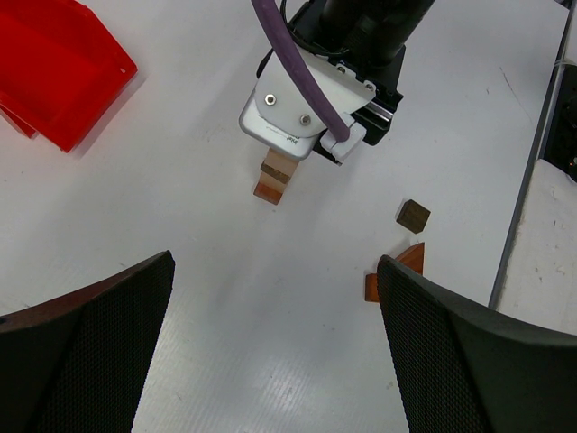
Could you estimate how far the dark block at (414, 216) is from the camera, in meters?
Approximately 0.416 m

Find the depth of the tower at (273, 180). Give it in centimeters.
Approximately 36.6 cm

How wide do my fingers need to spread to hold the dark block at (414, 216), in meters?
Approximately 0.035 m

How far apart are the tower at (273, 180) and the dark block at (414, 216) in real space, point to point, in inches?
Approximately 6.9 in

